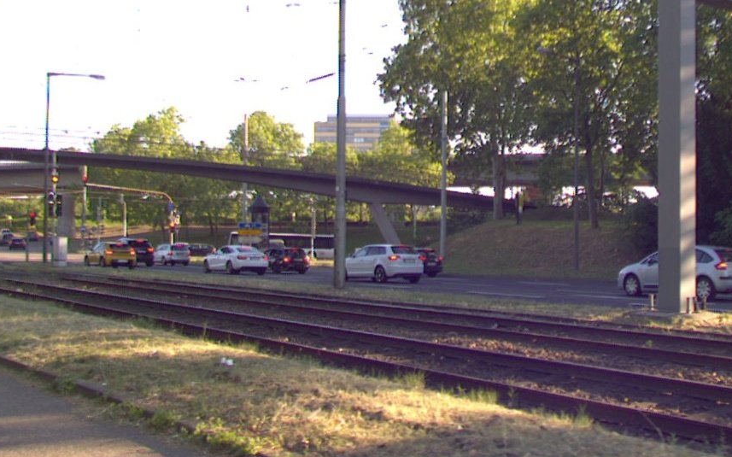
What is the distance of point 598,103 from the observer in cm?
4226

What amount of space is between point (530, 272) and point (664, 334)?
29887mm

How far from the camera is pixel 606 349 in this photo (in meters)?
11.2

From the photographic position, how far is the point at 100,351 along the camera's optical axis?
10680 mm

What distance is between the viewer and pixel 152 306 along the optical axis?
2178cm

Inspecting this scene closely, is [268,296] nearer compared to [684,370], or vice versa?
[684,370]

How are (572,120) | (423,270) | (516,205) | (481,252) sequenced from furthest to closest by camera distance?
(516,205) > (481,252) > (572,120) > (423,270)

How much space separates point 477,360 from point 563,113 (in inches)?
1447

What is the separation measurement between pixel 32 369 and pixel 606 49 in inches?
1375

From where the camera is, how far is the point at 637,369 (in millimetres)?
9945

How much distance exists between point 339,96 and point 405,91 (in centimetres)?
3159

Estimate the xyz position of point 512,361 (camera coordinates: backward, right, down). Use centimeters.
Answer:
(-992, 175, 153)

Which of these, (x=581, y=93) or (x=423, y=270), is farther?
(x=581, y=93)

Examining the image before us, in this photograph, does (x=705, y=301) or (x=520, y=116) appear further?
(x=520, y=116)

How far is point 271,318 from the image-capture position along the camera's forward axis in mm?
17885

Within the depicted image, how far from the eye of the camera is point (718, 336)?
1222 centimetres

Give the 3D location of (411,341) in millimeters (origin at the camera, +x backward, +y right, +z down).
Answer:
(-12955, 715, 1669)

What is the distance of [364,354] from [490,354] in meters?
1.77

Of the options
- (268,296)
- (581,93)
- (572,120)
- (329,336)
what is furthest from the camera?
(572,120)

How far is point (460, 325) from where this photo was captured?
1560 centimetres

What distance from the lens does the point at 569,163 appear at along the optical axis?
4618 cm

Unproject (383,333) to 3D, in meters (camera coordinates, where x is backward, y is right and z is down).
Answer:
(-14.25, 0.32, 1.70)

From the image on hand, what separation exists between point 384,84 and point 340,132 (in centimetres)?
3253
